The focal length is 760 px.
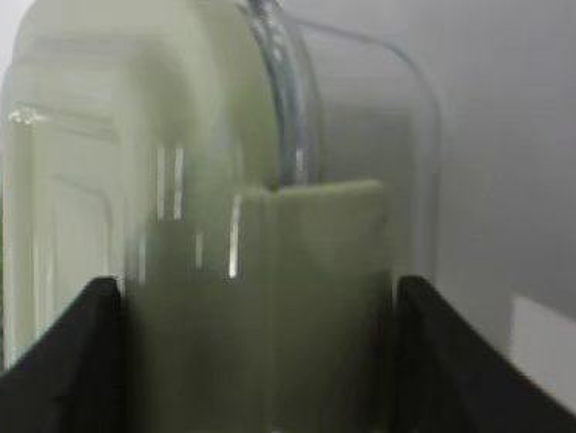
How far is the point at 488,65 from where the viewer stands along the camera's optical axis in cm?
13.6

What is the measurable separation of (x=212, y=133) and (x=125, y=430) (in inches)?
1.80

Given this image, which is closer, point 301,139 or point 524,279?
point 301,139

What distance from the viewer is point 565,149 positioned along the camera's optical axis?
0.126m

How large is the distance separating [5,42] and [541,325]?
32.2 cm

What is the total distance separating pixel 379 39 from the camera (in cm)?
15.7

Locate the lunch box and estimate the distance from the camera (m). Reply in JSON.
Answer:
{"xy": [199, 215], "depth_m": 0.098}

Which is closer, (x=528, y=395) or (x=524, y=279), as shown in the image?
(x=528, y=395)

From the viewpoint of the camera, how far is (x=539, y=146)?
0.426 feet

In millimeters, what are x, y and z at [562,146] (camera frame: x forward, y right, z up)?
(126, 45, 12)

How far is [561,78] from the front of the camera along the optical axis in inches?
4.93

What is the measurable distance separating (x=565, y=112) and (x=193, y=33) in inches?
2.50

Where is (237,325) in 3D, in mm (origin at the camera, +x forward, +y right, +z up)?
(98, -7, -14)

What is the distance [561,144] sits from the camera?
0.127 meters

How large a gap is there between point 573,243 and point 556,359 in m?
0.021

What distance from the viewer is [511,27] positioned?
13.1 centimetres

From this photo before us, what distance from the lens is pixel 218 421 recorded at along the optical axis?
0.101m
